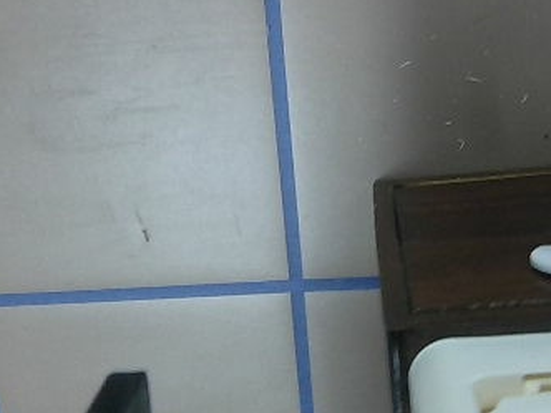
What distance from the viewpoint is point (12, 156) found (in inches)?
21.08

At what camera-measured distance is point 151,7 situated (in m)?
0.490

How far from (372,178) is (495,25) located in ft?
0.406

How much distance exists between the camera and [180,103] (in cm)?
50.9

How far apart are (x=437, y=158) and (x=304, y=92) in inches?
3.78

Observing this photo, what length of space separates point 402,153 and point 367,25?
3.35 inches

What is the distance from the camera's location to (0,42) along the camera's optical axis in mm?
510

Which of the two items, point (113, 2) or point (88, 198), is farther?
point (88, 198)

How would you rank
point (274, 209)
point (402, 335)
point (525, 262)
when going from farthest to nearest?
1. point (274, 209)
2. point (525, 262)
3. point (402, 335)

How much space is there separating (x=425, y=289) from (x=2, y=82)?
1.056 feet

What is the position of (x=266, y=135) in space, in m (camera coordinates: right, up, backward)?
(-0.006, 0.047, -0.508)

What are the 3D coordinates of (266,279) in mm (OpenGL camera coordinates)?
(-6, -51, -542)

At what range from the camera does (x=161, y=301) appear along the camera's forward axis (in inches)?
21.96

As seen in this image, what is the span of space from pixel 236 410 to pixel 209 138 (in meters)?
0.207

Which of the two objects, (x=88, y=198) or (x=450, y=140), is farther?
(x=88, y=198)

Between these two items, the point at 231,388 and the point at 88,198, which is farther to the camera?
the point at 231,388

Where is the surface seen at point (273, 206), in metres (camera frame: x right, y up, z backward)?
(-0.001, 0.000, -0.524)

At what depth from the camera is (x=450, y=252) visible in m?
0.385

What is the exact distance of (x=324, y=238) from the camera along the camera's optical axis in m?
0.527

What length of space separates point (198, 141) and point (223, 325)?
0.135 metres

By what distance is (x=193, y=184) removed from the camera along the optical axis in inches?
20.71

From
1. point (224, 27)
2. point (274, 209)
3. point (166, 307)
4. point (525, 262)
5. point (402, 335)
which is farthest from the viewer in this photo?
point (166, 307)

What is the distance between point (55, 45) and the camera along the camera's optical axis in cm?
50.6
